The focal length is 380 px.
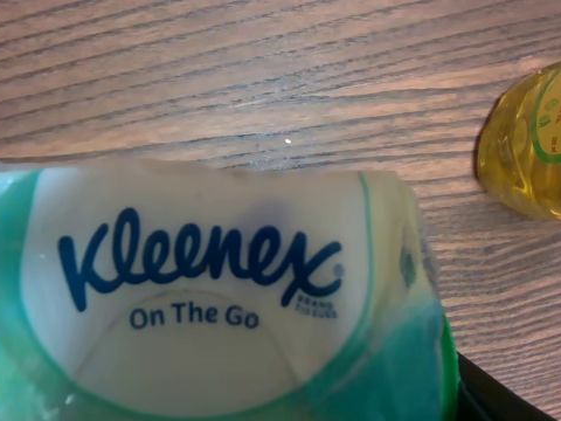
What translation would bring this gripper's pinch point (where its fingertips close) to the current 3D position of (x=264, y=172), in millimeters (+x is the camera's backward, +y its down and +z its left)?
(-55, -49, 2)

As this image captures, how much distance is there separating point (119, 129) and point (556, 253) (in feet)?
0.601

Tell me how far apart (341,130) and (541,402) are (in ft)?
0.455

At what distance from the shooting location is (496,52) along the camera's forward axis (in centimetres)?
15.7

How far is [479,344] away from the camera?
15.7 cm

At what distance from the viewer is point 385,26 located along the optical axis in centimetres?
15.3

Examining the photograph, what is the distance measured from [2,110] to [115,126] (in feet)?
0.142

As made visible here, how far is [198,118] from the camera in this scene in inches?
5.79

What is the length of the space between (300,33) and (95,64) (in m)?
0.081

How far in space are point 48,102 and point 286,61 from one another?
9.4 cm

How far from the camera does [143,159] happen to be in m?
0.146

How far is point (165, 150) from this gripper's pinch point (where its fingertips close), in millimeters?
86

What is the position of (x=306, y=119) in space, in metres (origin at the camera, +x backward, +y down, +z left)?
(-0.150, -0.036, -0.010)

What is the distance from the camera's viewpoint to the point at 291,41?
150 millimetres

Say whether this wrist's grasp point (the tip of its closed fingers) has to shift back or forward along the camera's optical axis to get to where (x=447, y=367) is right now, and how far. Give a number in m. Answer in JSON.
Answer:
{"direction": "back", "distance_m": 0.024}

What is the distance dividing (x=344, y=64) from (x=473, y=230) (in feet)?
0.279

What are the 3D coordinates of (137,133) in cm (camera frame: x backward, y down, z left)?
(-14.5, -3.0, 5.6)

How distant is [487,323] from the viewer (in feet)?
0.515

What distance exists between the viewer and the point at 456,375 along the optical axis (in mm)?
69

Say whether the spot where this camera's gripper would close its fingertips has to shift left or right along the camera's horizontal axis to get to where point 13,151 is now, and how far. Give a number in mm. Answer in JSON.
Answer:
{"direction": "left", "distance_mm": 98}

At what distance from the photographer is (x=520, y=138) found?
0.435 ft

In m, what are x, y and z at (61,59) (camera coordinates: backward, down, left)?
(-0.142, -0.059, 0.085)
